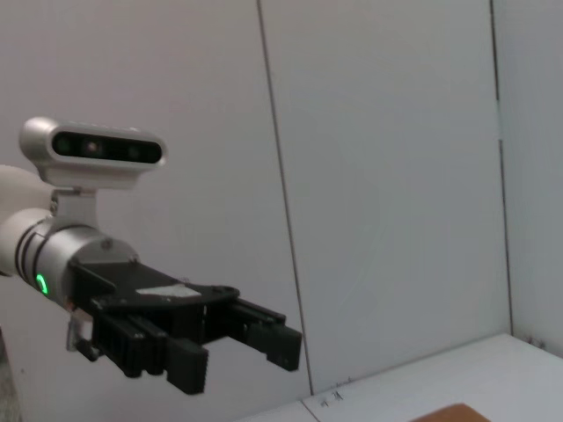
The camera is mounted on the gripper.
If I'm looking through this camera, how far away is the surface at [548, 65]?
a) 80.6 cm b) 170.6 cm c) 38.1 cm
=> a) 80.6 cm
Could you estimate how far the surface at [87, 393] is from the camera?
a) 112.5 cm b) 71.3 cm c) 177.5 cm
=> b) 71.3 cm
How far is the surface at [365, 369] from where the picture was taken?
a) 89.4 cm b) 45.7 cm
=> a) 89.4 cm
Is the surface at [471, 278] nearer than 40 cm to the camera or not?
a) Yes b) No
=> b) No
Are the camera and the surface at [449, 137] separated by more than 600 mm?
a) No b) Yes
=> b) Yes
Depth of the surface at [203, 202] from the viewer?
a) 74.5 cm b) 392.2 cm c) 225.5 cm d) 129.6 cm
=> a) 74.5 cm
